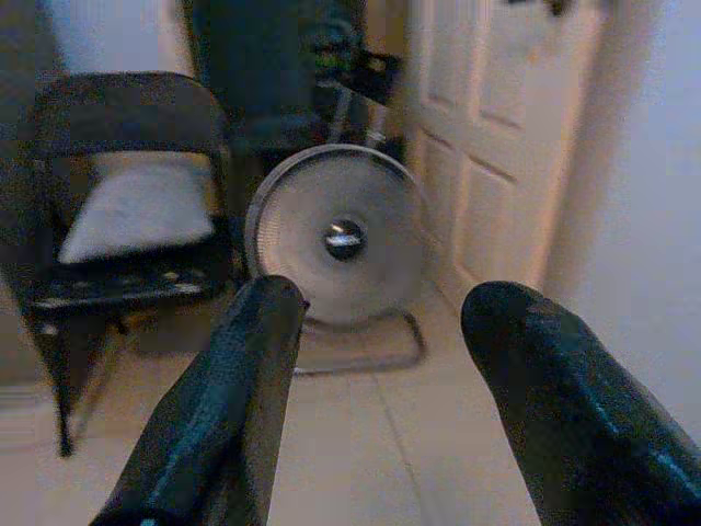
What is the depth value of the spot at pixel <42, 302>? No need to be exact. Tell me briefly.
From the viewpoint of this photo, the spot at pixel <42, 302> is 0.80m away.
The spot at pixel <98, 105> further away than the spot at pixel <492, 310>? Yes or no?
Yes
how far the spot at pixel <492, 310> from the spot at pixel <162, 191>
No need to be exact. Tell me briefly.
The 3D distance between the spot at pixel <492, 310> and the spot at pixel <162, 191> comes to 0.93m.
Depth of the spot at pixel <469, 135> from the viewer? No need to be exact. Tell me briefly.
The z-distance from the camera to the spot at pixel <469, 135> is 1.11m.
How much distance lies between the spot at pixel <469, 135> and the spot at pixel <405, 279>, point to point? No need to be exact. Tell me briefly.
The spot at pixel <469, 135> and the spot at pixel <405, 279> sit about 0.40m from each other.
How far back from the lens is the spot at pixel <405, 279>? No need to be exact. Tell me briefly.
Relative to the camera, the spot at pixel <405, 279> sits at a depth of 1.03m.
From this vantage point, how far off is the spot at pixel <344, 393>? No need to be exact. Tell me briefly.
Along the camera's viewing axis, the spot at pixel <344, 393> is 1.03m out.
